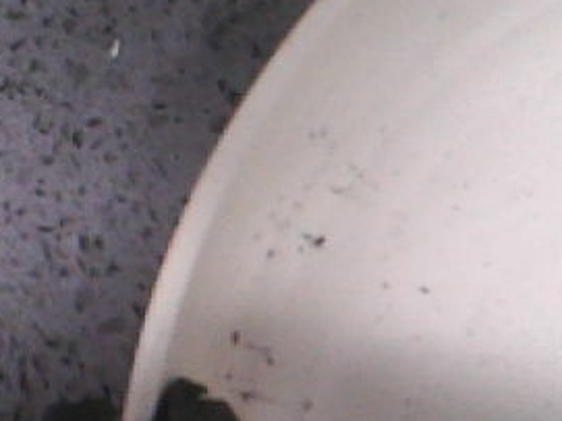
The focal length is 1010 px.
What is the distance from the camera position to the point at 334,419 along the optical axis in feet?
0.49

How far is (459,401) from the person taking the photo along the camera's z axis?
15.4 cm

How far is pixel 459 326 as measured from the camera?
0.15 metres

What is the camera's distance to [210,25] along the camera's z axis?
15.3 centimetres

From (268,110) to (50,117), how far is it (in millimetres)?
33

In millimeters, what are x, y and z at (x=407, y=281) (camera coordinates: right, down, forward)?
(18, 10, 152)

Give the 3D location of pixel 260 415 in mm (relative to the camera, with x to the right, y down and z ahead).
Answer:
(-3, 29, 146)

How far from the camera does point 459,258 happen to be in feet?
0.50

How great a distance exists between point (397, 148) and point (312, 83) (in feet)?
0.05

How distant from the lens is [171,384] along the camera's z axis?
12.7cm

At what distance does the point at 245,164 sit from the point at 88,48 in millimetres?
31

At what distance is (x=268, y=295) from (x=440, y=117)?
3.6 centimetres

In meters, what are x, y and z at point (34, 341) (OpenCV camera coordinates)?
(-0.037, 0.020, 0.149)

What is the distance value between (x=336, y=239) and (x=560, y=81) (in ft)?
0.13

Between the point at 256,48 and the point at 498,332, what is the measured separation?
0.180ft

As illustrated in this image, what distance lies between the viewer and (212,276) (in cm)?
14.1

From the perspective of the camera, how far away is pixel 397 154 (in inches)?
5.92

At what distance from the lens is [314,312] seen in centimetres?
14.9
